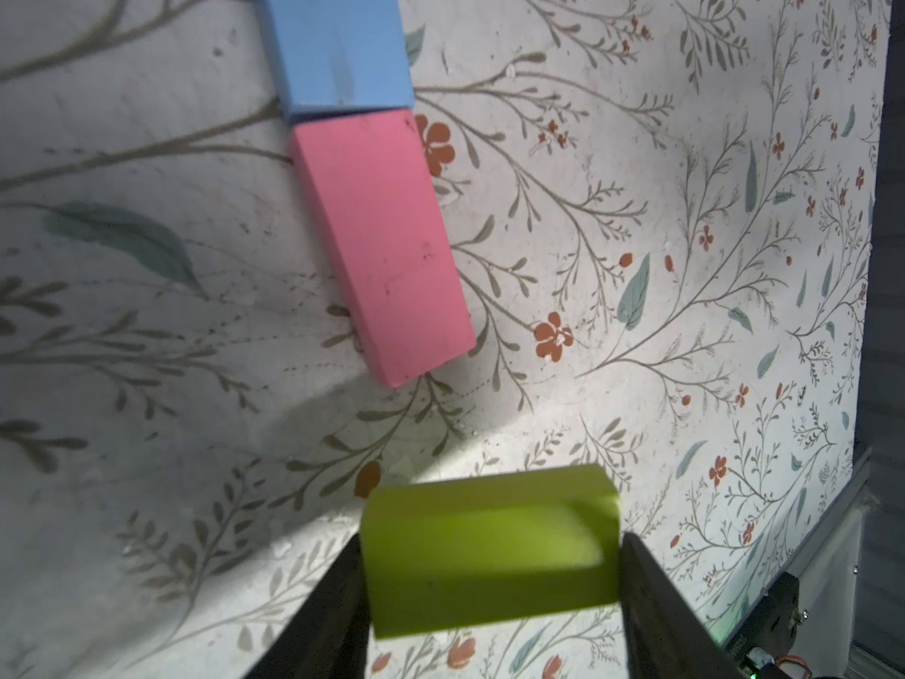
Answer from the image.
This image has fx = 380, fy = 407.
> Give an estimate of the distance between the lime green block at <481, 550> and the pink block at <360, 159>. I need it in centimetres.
8.8 cm.
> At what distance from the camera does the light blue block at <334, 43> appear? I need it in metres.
0.083 m.
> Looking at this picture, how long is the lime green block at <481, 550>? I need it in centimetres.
5.8 cm.
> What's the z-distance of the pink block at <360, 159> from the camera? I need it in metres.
0.088 m.
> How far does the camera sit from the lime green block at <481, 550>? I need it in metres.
0.084 m.
